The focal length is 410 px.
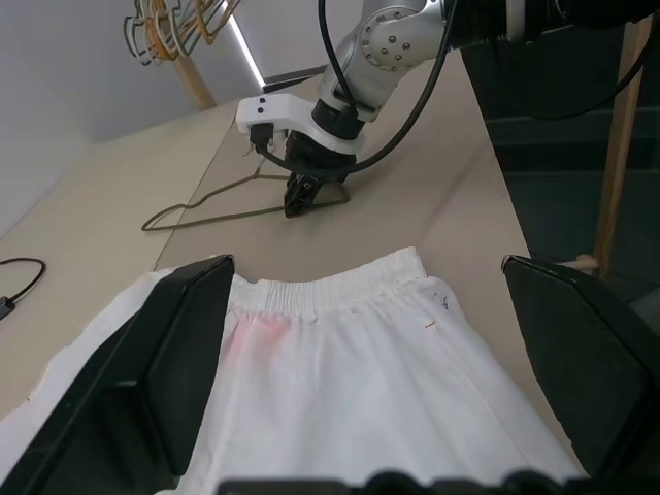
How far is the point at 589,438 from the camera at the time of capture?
7.2 cm

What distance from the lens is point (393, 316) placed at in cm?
28.7

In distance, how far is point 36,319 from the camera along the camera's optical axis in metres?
0.465

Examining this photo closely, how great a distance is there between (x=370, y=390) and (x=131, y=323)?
0.723 feet

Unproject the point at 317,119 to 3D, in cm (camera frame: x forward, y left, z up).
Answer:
(36.7, 1.2, 11.7)

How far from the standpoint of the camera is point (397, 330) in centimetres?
28.2

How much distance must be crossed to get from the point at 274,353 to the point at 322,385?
47mm

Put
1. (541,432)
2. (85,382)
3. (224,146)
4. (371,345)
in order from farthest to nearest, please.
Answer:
(224,146) > (371,345) > (541,432) > (85,382)

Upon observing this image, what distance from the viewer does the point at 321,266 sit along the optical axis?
369mm

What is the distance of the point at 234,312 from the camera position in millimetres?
339

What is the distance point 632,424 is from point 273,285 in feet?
0.951

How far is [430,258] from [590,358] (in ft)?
0.868

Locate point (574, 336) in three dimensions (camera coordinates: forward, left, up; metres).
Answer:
(0.075, -0.045, -0.016)

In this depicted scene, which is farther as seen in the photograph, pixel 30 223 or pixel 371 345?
pixel 30 223

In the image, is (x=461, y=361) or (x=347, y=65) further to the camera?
(x=347, y=65)

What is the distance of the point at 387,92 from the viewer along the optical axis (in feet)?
1.148

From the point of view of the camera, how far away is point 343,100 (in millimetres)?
352

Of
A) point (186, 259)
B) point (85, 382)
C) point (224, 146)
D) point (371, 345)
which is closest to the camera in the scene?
point (85, 382)

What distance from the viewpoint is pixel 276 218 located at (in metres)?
0.443

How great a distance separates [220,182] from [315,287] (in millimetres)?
287

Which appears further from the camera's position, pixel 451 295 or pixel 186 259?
pixel 186 259

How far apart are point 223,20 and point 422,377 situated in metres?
0.696

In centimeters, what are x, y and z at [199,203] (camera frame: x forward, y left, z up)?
(52.5, 16.9, 5.9)
